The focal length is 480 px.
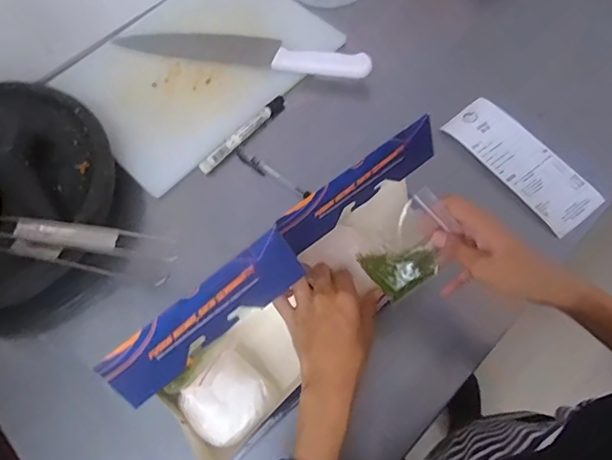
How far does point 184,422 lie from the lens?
0.451m

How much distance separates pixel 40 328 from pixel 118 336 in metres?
0.085

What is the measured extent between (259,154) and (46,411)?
1.212 ft

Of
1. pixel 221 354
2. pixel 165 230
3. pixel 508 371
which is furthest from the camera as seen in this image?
pixel 508 371

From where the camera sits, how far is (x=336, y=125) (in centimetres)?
64.4

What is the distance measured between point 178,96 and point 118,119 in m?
0.083

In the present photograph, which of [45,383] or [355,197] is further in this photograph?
[45,383]

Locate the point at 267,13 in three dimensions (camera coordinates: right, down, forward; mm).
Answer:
(-57, -322, 702)

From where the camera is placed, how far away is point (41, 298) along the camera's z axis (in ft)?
1.830

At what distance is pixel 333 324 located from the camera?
40.4 cm

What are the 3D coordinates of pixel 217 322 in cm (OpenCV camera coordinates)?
(-7.2, 7.5, 39.0)

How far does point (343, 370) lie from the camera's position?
390 mm

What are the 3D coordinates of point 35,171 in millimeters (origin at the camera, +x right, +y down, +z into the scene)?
(-311, -67, 551)

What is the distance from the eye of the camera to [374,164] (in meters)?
0.425

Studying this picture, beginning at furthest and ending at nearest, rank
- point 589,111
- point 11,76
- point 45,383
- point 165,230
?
point 589,111 → point 11,76 → point 165,230 → point 45,383

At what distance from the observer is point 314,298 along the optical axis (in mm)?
415

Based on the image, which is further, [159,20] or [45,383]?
[159,20]

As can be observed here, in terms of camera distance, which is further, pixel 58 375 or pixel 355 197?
pixel 58 375

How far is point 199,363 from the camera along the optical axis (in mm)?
475

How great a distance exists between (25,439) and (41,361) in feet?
0.254

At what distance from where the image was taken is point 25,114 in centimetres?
57.5

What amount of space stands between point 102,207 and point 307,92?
0.303m

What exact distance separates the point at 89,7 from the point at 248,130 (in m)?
0.295
